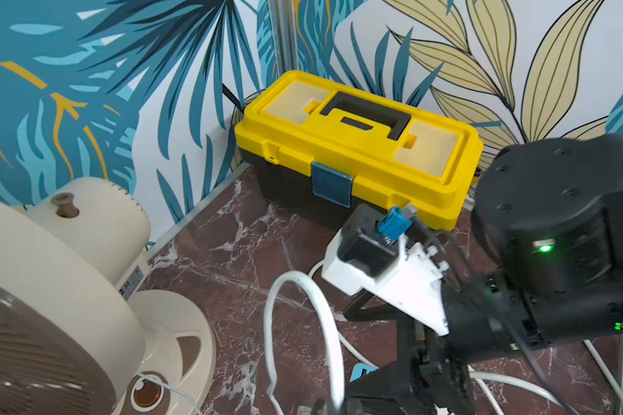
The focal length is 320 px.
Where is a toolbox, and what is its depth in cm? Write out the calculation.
Position in the image: (340, 147)
Edge pixels: (237, 124), (465, 196)
Apparent size = √((465 - 237)² + (196 - 124)²) = 239 px
Real size ≈ 35.5 cm
Depth = focal length · real size / apparent size = 320 · 35.5 / 239 = 47.5 cm
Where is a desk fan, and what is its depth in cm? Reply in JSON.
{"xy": [18, 334], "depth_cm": 19.0}
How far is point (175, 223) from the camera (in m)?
0.608
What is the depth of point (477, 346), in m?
0.211
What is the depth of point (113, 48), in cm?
41.0
